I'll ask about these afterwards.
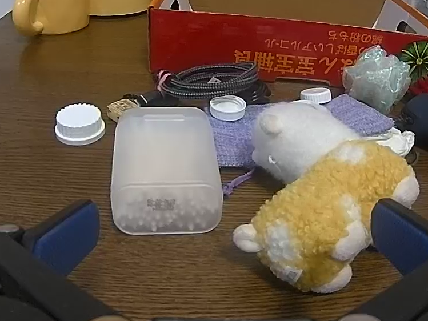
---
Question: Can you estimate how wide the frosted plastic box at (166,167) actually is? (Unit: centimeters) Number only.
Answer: 6.3

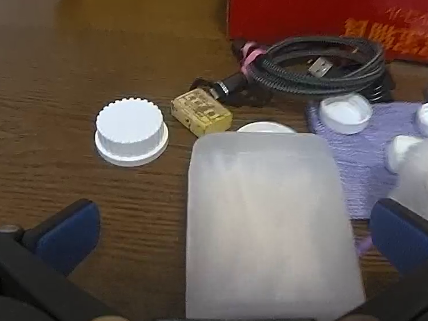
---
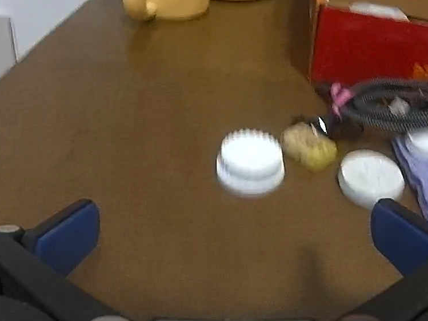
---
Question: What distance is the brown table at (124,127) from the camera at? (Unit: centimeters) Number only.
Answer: 29.5

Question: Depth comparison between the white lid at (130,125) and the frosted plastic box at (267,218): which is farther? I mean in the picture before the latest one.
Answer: white lid

